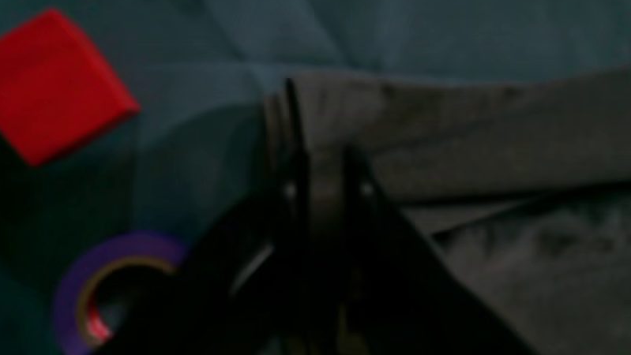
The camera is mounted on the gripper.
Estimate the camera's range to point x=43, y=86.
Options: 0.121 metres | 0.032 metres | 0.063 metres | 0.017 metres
0.121 metres
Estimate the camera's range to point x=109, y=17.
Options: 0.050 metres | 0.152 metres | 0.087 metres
0.152 metres
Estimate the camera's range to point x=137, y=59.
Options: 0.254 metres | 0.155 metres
0.155 metres
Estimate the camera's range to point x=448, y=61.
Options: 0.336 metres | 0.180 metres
0.180 metres
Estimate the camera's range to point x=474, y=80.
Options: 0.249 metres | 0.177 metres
0.177 metres
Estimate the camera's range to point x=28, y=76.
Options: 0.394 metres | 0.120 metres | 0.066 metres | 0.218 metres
0.120 metres
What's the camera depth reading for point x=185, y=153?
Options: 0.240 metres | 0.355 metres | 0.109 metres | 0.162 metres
0.162 metres
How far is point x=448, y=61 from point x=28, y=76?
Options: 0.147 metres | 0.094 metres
0.147 metres
